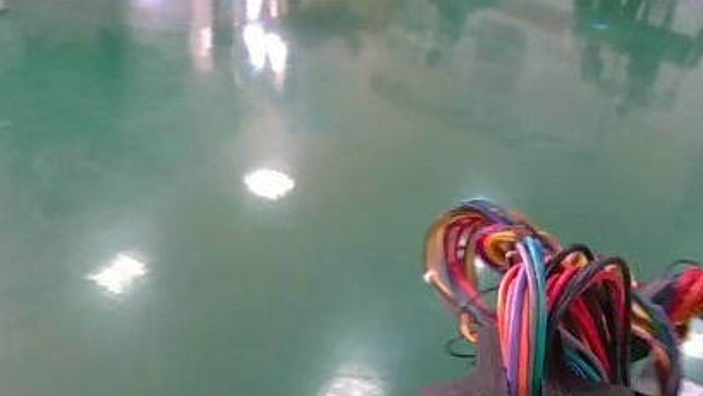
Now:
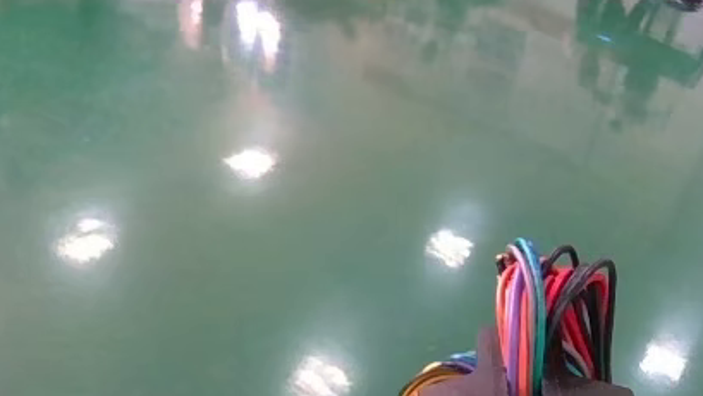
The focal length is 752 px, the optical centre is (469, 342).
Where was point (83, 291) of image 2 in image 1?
[118, 309]
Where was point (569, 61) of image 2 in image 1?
[571, 54]
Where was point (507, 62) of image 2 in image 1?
[509, 60]
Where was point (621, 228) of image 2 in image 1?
[630, 207]
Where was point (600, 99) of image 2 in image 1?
[604, 88]
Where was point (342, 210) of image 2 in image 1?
[361, 212]
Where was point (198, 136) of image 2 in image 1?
[218, 155]
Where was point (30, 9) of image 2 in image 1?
[53, 51]
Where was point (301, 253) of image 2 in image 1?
[326, 254]
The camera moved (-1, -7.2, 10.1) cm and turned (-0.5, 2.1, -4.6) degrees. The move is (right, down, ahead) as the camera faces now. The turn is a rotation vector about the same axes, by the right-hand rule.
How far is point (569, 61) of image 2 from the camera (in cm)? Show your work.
In image 1: (571, 54)
Lens distortion: small
With the camera's turn undone = (571, 54) rotated by (0.5, -2.1, 4.6) degrees = (566, 56)
Shift in y = 56 - 61 = -5 px, too small to triangulate
Depth ≈ 414.0 cm
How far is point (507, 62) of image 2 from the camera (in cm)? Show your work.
In image 1: (509, 60)
Lens distortion: small
With the camera's turn undone = (509, 60) rotated by (0.5, -2.1, 4.6) degrees = (504, 56)
Shift in y = 56 - 62 = -6 px, too small to triangulate
Depth ≈ 386.4 cm
